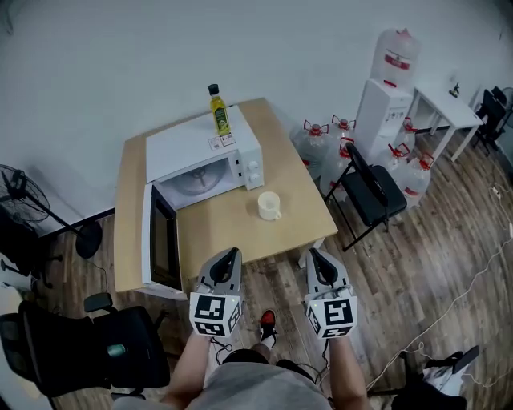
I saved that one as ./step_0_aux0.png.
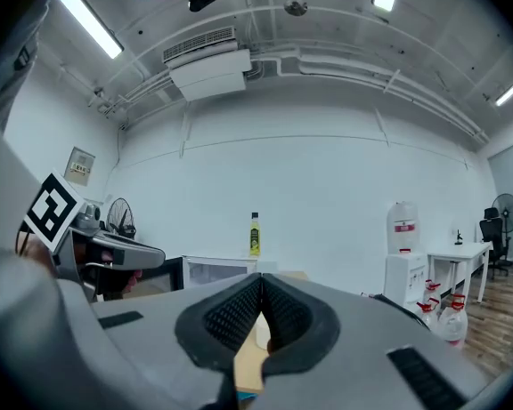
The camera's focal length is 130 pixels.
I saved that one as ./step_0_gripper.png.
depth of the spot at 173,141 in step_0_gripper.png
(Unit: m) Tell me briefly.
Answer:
1.59 m from the camera.
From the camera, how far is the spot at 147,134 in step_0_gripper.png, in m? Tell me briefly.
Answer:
1.73 m, roughly.
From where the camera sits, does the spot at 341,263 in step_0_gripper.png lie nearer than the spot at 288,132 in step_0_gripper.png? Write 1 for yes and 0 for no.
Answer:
1
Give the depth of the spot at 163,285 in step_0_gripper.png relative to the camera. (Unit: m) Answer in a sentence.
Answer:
The camera is 0.43 m from the spot at 163,285 in step_0_gripper.png.
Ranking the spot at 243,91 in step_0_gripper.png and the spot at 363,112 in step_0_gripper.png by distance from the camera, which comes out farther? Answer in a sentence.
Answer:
The more distant is the spot at 243,91 in step_0_gripper.png.
